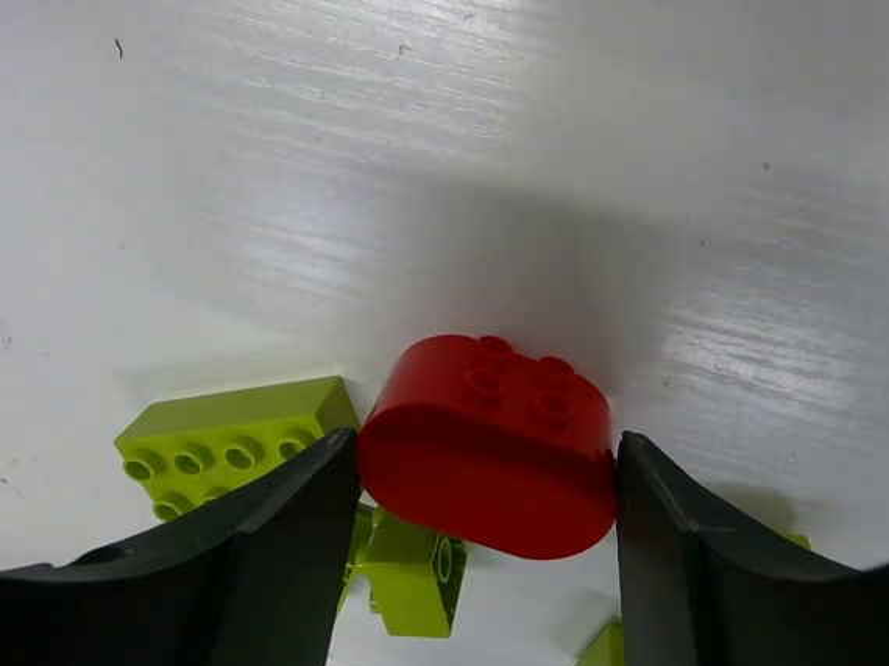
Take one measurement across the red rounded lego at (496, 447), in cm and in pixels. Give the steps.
Actual size ~ 4.7 cm
Edge pixels: (465, 539), (528, 357)
Size in pixels = sqrt((528 - 465)**2 + (539 - 357)**2) = 193 px
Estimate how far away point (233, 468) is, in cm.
16.4
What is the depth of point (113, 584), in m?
0.06
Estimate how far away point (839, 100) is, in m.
0.12
